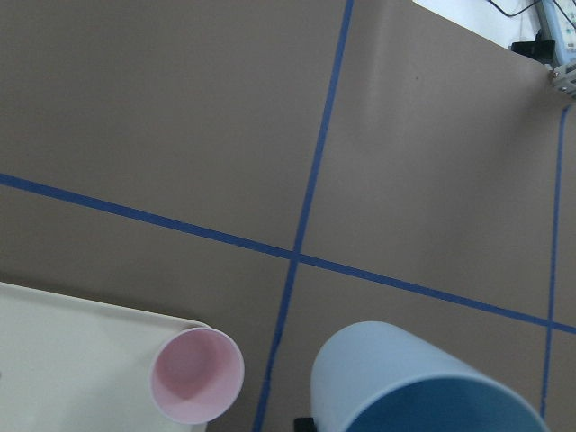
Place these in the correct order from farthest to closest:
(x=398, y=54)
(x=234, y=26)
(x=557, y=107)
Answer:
(x=557, y=107), (x=398, y=54), (x=234, y=26)

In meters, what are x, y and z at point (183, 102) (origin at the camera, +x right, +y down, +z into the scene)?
(-0.116, -0.128, 0.461)

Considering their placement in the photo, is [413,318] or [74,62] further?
[413,318]

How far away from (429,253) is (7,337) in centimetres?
47.0

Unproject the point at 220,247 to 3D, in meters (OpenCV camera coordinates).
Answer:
(-0.074, 0.032, 0.450)

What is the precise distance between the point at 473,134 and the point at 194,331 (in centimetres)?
46.6

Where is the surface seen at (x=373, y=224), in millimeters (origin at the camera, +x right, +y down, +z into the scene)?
(106, 8, 521)

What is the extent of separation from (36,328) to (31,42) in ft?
0.921

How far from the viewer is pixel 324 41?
53.7cm

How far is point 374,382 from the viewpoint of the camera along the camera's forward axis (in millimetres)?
167

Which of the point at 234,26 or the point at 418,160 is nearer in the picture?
the point at 234,26

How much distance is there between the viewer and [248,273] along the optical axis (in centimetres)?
45.7

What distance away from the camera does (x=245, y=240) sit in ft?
1.513

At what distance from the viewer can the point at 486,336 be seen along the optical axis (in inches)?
21.78

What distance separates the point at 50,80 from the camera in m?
0.418

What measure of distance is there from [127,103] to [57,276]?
0.619 ft

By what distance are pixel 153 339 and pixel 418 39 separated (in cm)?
52.1

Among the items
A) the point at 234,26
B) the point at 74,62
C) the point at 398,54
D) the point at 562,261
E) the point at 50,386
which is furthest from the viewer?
the point at 562,261

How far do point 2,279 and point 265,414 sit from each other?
0.286m

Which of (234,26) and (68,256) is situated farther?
(234,26)

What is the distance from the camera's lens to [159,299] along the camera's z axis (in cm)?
42.0

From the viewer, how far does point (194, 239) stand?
17.42 inches

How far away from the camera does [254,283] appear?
1.499 feet
